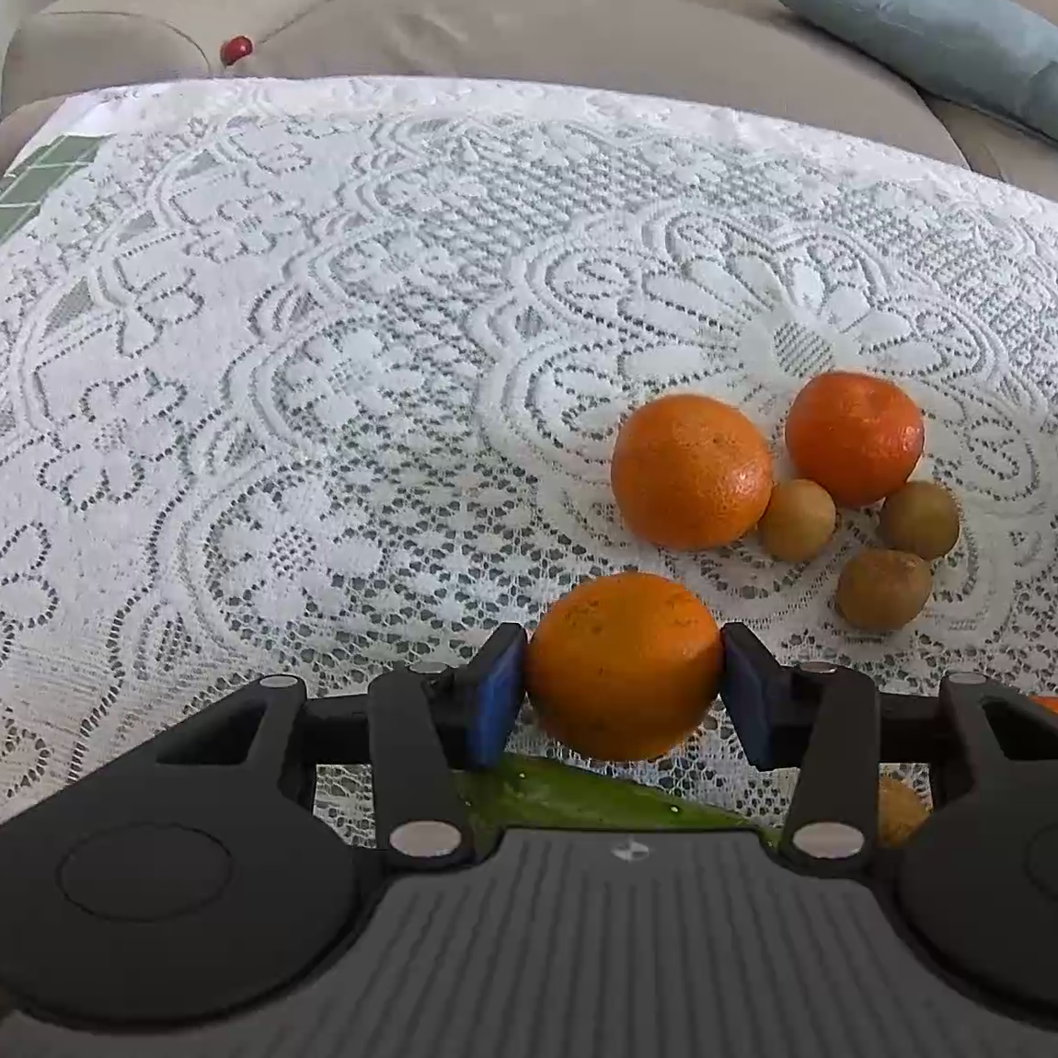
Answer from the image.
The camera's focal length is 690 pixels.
(1) Is a small cleared corner of the counter enough for the big orange seen at [623, 665] if it's enough for the blue cushion seen at [955, 38]?
A: no B: yes
Solution: B
(2) If a slot were just wide enough for the big orange seen at [623, 665] to pass through, could the blue cushion seen at [955, 38] pass through it too?
A: yes B: no
Solution: B
(3) Suppose the blue cushion seen at [955, 38] gets bumped leftward in the photo. Does that move it toward the centre?
A: yes B: no
Solution: A
